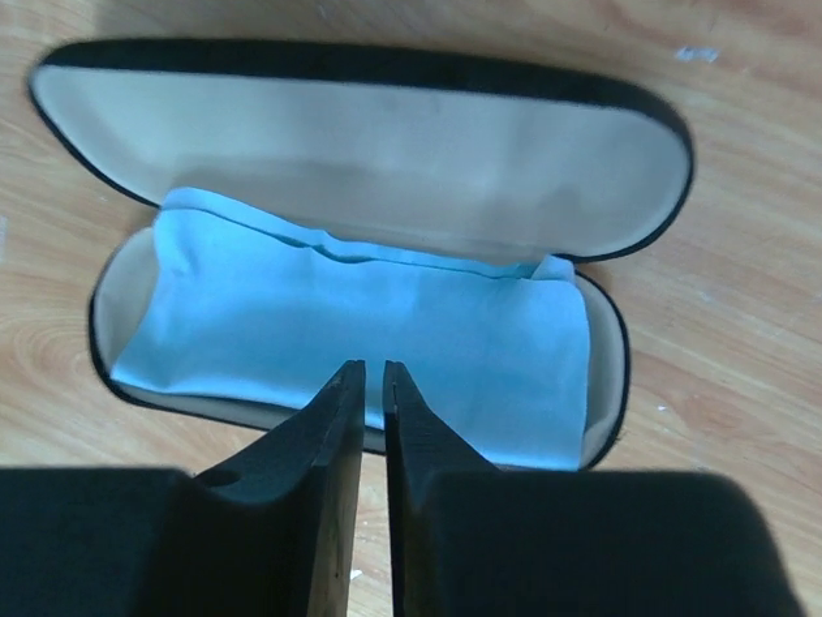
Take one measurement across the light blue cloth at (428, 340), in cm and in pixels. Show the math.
Real span ≈ 13.4 cm
Edge pixels: (155, 289), (586, 371)
Apparent span = √((586 − 155)² + (371 − 289)²) = 439 px
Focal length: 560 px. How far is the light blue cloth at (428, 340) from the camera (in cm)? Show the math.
Depth = focal length × real span ÷ apparent span = 560 × 13.4 ÷ 439 = 17.1 cm
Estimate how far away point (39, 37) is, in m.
0.171
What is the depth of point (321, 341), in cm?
17.3
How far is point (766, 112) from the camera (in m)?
0.140
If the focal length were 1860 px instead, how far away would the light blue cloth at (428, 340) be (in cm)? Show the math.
Depth = focal length × real span ÷ apparent span = 1860 × 13.4 ÷ 439 = 56.8 cm
